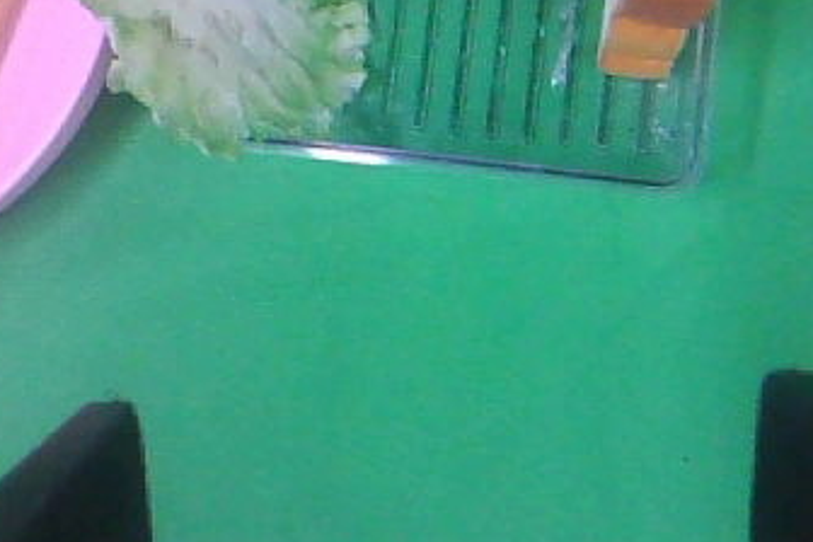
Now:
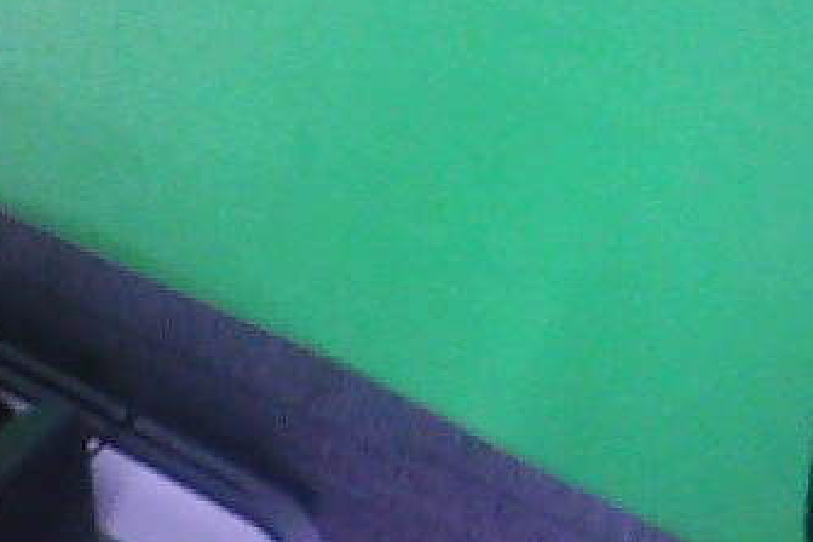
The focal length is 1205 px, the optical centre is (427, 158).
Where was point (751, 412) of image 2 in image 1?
out of view
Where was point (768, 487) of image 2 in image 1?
out of view
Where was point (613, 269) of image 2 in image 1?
out of view
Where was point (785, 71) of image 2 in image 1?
out of view
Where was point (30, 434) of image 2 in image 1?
on the gripper
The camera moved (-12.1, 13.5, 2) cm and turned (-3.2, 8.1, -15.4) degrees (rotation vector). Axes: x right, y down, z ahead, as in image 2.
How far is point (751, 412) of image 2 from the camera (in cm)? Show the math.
Same point in image 1: out of view, so can't triangulate
Depth by eye ~ 30.6 cm
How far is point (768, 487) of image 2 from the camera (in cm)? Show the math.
Same point in image 1: out of view, so can't triangulate
Depth by eye ~ 30.3 cm
